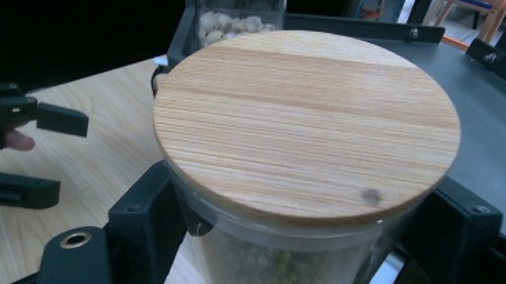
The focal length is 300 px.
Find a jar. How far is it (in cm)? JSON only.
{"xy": [295, 196], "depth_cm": 5.3}
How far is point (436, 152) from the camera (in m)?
0.061
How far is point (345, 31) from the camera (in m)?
0.313
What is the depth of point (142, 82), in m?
0.458
